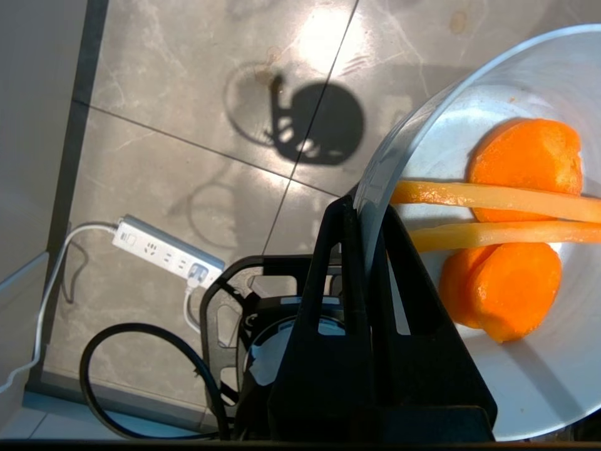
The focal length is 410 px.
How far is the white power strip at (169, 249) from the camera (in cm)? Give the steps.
Real span: about 6.2 cm
Opposite edges: (161, 267), (175, 237)
Apparent span = sqrt((175 - 161)^2 + (267 - 237)^2) = 33 px
Depth = focal length * real span / apparent span = 410 * 6.2 / 33 = 77.0 cm
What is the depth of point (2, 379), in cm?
66.5
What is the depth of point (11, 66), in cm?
45.4
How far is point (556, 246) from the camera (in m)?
0.226
